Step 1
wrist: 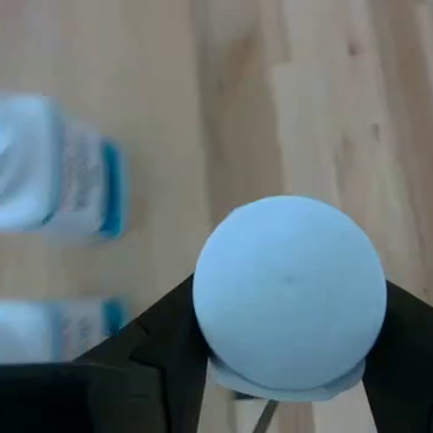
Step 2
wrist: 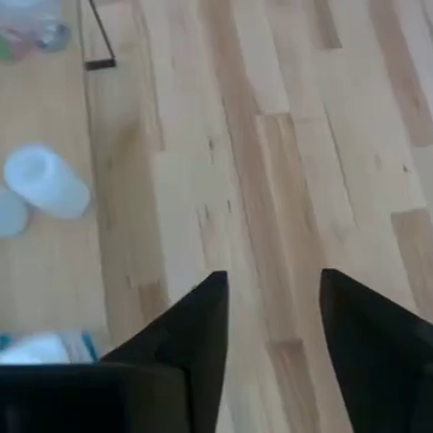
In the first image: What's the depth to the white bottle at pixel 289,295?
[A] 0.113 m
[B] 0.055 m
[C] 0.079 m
C
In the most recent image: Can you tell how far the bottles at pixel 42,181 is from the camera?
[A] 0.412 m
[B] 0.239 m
B
